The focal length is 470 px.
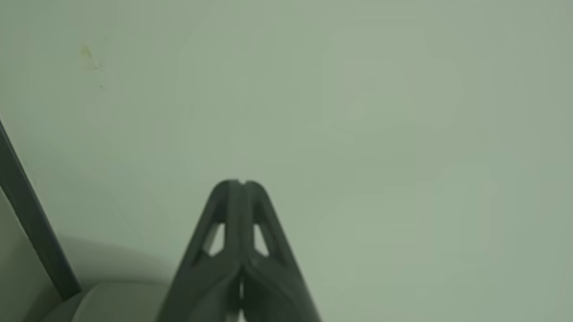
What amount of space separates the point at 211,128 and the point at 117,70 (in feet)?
0.445

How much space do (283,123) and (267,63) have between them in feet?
0.265

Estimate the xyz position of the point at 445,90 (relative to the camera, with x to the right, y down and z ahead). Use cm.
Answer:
(18.7, -8.2, 57.4)

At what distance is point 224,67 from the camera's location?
55.7cm

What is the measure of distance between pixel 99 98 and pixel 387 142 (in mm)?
371

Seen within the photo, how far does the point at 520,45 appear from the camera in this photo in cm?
54.4

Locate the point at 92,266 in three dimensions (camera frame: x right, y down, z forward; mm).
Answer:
(-318, 175, 734)

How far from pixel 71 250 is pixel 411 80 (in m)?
0.564

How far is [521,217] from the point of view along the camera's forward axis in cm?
64.2

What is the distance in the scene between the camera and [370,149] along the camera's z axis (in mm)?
616

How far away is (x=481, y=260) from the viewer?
681 millimetres

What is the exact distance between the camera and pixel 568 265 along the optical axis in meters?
0.672

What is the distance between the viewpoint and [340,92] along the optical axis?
0.576 metres

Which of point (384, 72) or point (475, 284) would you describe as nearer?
point (384, 72)

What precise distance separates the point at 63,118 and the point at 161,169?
0.477 feet

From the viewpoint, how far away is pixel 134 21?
0.526 meters

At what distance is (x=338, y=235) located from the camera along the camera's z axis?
2.266ft

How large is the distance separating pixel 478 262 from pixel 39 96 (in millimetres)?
639

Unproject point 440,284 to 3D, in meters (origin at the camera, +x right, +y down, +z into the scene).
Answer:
(0.228, 0.183, 0.710)
